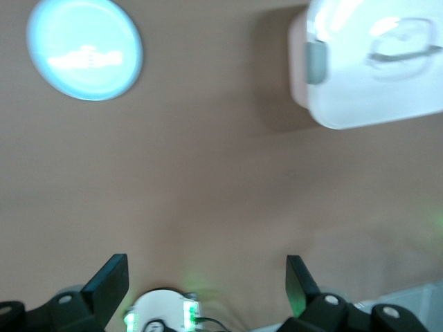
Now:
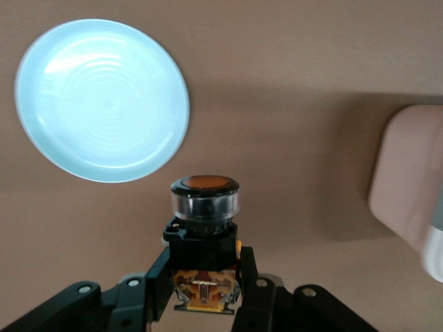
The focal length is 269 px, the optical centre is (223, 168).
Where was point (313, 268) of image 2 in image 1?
[263, 157]
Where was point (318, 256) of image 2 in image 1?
[265, 147]
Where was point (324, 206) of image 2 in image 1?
[259, 104]
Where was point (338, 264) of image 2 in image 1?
[284, 152]
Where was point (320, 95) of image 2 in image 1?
[230, 17]
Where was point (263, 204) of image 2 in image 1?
[209, 108]
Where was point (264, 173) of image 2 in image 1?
[204, 83]
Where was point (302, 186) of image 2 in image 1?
[236, 90]
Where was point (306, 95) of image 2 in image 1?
[220, 19]
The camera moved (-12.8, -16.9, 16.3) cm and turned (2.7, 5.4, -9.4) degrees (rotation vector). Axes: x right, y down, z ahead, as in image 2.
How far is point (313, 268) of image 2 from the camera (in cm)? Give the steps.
In image 1: (263, 157)
Lens distortion: small
Corrected for the turn = (263, 157) rotated by (-2.7, -5.4, 9.4) degrees = (238, 174)
Disparity in y = 174 - 268 = -94 px
Pixels from centre = 174 - 168 = 6 px
Depth = (focal length * move down - pixels from centre * move ahead) / disparity = (269 * (-16.9) - 6 * 16.3) / (-94) = (-4546.1 - 97.8) / (-94) = -4643.9 / (-94) = 49.4 cm
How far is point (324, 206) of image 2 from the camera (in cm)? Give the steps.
In image 1: (259, 104)
Lens distortion: small
Corrected for the turn = (259, 104) rotated by (-2.7, -5.4, 9.4) degrees = (242, 122)
Disparity in y = 122 - 206 = -84 px
Pixels from centre = 122 - 168 = -46 px
Depth = (focal length * move down - pixels from centre * move ahead) / disparity = (269 * (-16.9) - (-46) * 16.3) / (-84) = (-4546.1 - (-749.8)) / (-84) = -3796.3 / (-84) = 45.2 cm
